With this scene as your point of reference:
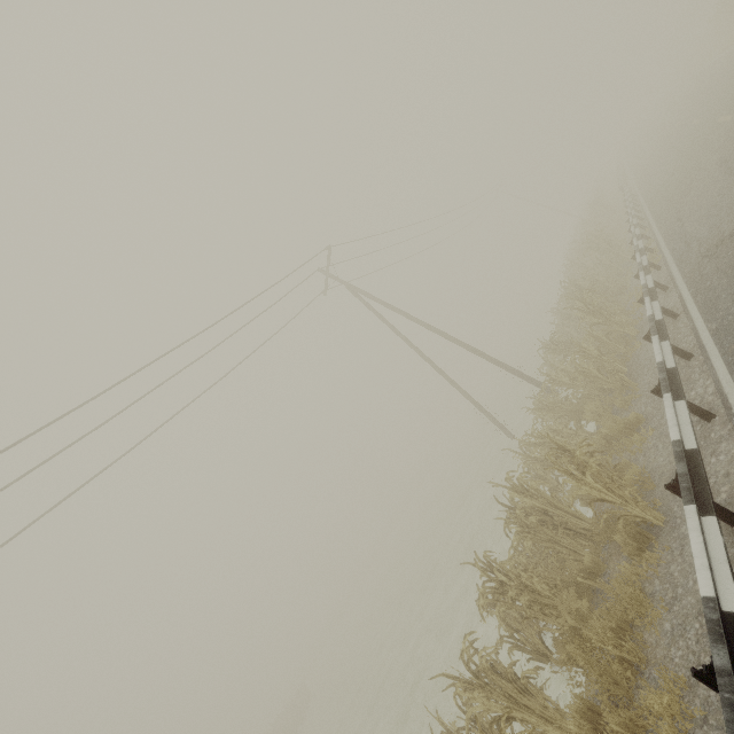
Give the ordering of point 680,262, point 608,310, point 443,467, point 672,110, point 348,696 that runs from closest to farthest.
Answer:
point 680,262
point 608,310
point 348,696
point 672,110
point 443,467

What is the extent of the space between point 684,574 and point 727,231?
7.64m

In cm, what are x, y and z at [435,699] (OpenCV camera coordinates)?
(210, 1021, 1128)

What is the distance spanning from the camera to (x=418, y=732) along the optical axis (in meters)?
11.1

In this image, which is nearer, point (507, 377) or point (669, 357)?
point (669, 357)

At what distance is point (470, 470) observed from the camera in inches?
1099

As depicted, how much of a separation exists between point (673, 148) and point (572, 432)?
18.8 m

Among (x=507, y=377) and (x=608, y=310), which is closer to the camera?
(x=608, y=310)

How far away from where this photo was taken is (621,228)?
21.4 metres

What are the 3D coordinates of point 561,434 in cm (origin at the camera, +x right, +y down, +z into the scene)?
(528, 182, 996)

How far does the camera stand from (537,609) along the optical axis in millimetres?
5586

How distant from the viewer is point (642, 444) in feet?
22.7

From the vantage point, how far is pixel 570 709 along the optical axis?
4488 mm

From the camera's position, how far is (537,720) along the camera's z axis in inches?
194

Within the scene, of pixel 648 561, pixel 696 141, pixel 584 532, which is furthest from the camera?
pixel 696 141

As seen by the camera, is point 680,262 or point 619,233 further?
point 619,233

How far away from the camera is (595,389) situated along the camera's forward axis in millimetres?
9414

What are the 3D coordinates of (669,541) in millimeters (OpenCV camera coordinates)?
(4120, 2385, 5004)

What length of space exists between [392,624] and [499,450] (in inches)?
488

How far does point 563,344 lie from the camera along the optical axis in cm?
1290
